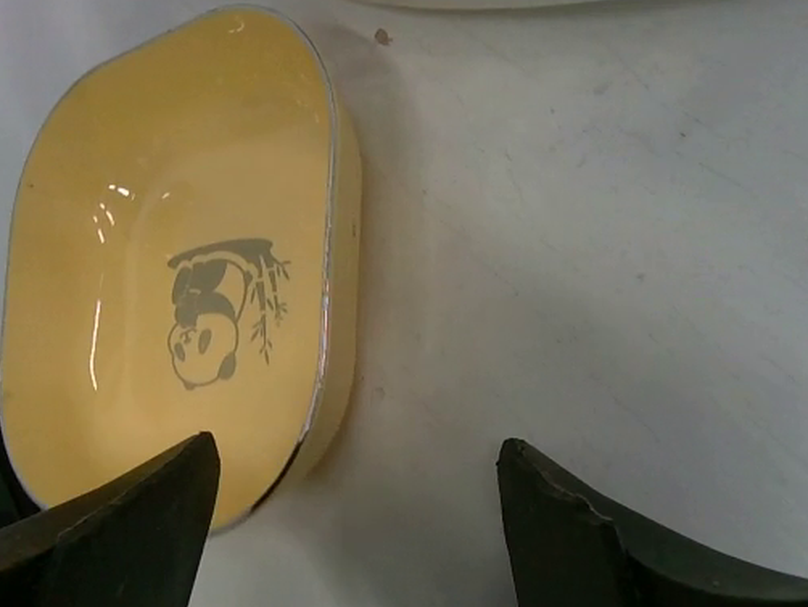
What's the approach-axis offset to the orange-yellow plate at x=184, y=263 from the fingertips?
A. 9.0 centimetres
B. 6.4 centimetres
A

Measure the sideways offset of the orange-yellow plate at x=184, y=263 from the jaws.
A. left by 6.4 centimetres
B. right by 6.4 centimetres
A

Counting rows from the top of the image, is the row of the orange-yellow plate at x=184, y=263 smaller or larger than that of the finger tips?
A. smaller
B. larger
A

